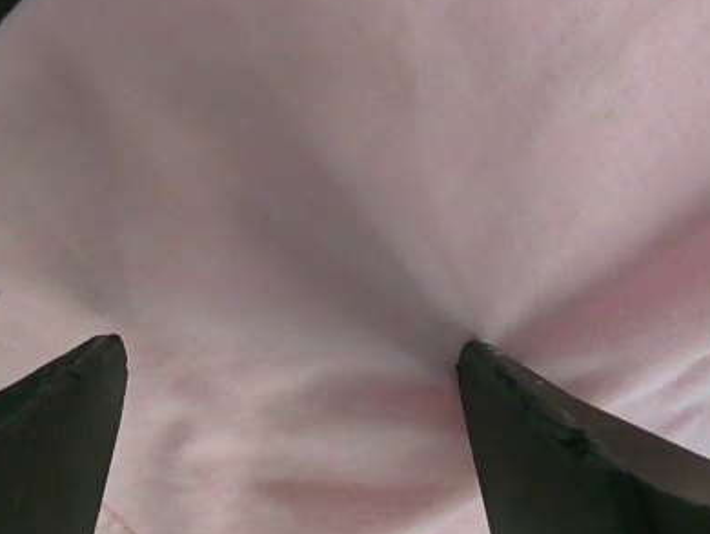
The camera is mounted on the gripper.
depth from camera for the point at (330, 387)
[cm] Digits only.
16.3
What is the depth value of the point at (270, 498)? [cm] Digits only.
18.3
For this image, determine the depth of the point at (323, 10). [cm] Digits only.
12.2
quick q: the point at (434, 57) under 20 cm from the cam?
Yep
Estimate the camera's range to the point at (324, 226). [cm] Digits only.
14.4
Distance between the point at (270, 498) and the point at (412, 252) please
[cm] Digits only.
8.1
